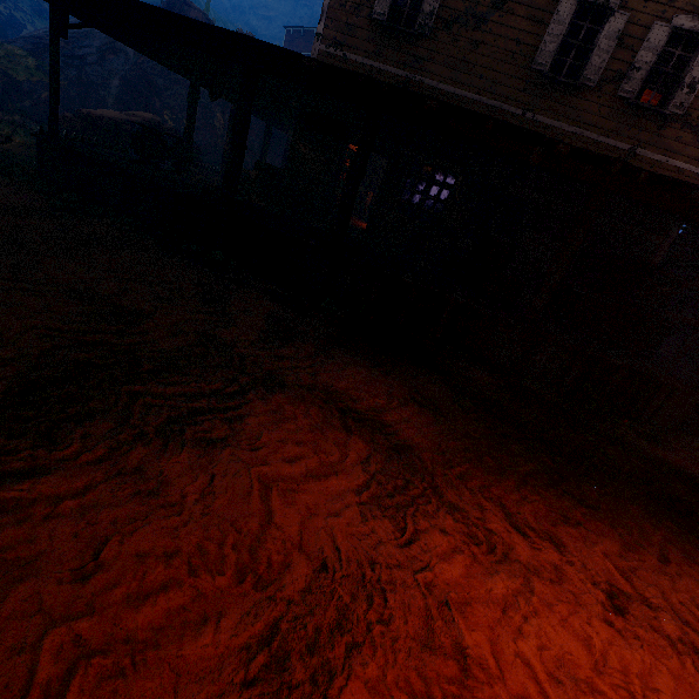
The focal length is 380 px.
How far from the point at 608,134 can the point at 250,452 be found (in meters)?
10.7

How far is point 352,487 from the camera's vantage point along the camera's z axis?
308cm

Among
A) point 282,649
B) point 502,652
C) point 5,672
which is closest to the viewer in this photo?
point 5,672

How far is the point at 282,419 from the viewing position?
11.8 feet

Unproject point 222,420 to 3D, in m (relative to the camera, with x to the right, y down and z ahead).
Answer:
(-1.12, 0.63, 3.29)

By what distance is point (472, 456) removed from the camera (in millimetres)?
4078

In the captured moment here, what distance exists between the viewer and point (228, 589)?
206 centimetres

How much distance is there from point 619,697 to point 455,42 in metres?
11.6

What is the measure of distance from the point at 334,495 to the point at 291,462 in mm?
449

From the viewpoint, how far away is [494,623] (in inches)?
93.9

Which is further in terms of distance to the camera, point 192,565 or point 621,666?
point 621,666

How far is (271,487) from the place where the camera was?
277cm

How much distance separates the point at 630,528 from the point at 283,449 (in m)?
3.69

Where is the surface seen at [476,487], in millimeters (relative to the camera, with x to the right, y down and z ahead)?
(1236, 1348, 3609)

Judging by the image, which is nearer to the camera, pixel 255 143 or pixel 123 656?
pixel 123 656

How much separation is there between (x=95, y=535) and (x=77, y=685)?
0.73 m

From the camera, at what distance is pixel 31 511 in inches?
81.8

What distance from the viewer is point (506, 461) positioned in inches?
166

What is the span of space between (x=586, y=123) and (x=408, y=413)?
8.93 metres

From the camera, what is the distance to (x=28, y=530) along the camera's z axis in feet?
6.50

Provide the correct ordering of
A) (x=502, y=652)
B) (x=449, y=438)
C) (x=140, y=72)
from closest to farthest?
(x=502, y=652), (x=449, y=438), (x=140, y=72)

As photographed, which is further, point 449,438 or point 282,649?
point 449,438

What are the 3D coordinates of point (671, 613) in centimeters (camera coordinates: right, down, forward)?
(258, 213, 295)
